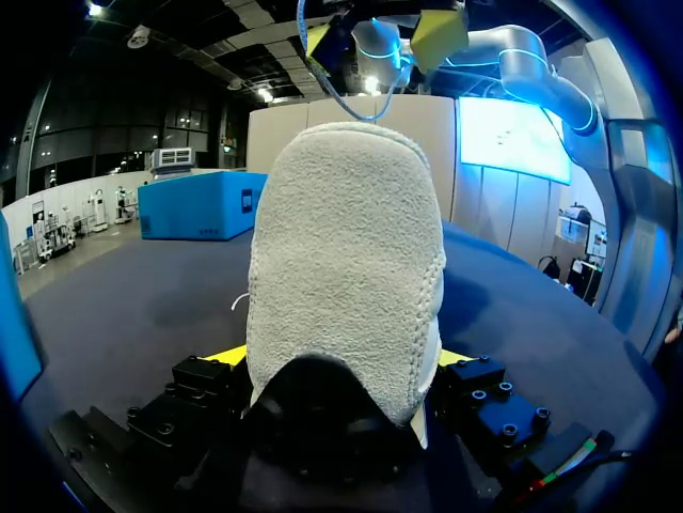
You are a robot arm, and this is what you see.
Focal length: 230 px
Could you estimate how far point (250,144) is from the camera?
about 240.7 cm

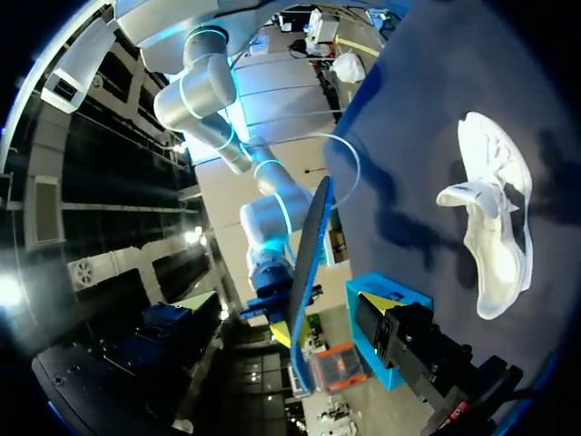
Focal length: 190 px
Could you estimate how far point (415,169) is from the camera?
about 37.3 cm

